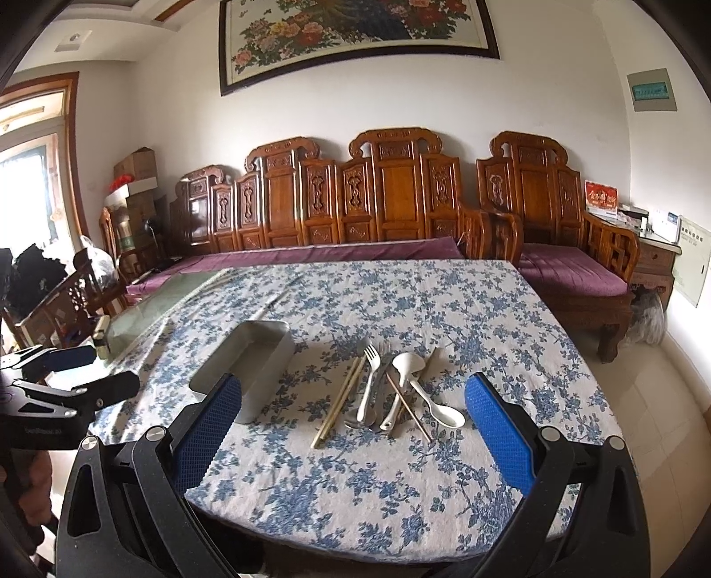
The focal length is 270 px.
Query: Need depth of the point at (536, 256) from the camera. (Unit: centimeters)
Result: 103.9
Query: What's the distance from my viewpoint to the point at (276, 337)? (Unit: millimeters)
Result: 526
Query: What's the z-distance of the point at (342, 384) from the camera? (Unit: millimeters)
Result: 422
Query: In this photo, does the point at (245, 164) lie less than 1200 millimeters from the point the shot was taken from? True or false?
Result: false
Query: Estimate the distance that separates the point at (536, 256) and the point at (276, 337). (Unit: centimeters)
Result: 114.3
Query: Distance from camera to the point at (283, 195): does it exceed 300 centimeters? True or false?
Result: false
